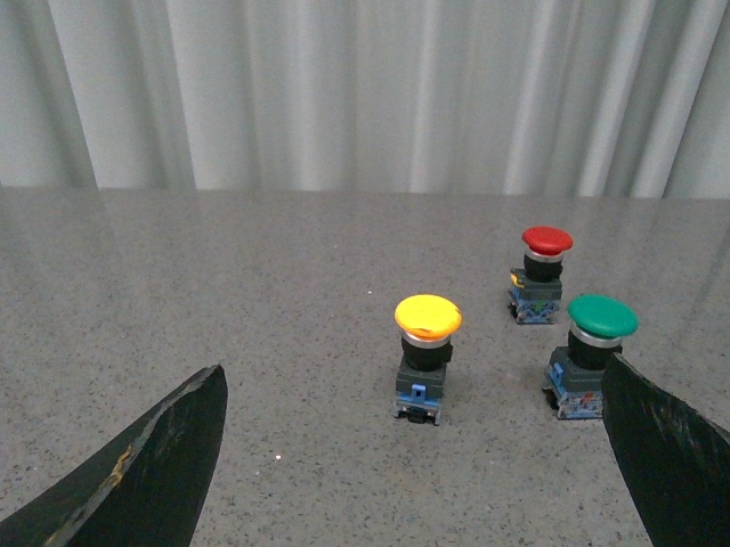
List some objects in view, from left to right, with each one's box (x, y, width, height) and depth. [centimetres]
yellow push button switch: [395, 294, 67, 47]; 25.8 cm
green push button switch: [567, 294, 72, 44]; 26.3 cm

